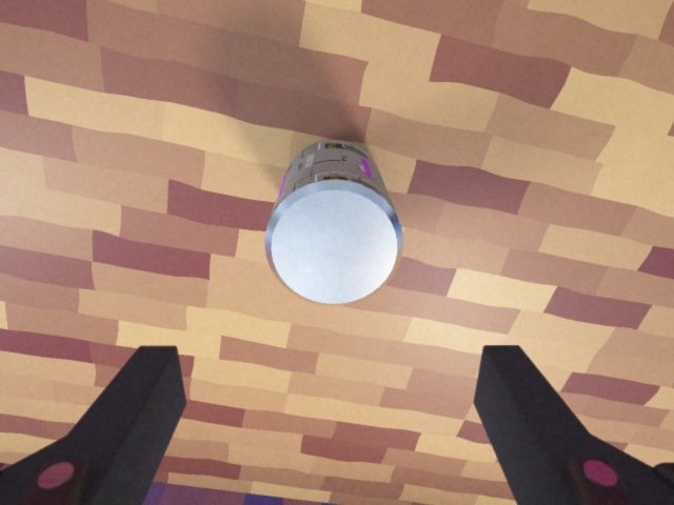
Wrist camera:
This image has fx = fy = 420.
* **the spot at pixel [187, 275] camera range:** 35.1 cm
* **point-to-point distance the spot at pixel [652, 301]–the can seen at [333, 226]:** 32.3 cm
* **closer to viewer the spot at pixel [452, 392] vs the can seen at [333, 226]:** the can seen at [333, 226]
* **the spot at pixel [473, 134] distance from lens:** 30.4 cm
